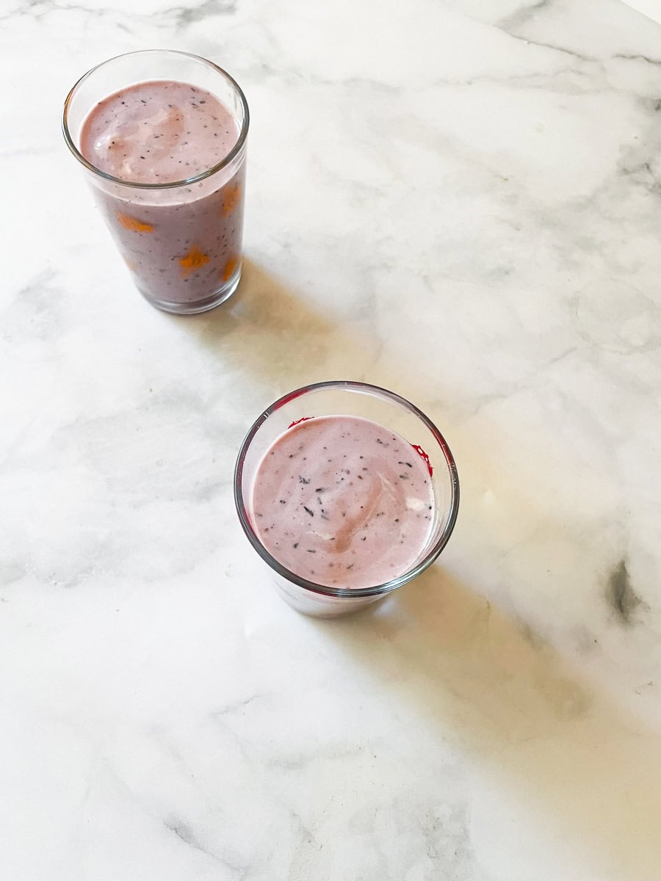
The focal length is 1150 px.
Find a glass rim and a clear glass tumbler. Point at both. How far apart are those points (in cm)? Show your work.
Glass rim: at (326, 587), depth: about 45.9 cm
Clear glass tumbler: at (175, 211), depth: about 51.2 cm
Offset across the image: about 17.4 cm
Depth offset = 51.2 - 45.9 = 5.3 cm
Distance = sqrt(offset across the image^2 + depth offset^2) = sqrt(17.4^2 + 5.3^2) = 18.2 cm
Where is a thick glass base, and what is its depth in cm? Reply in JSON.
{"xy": [197, 303], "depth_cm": 57.9}
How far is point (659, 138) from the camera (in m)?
0.650
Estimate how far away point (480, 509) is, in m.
0.547
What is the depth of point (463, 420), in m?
0.567
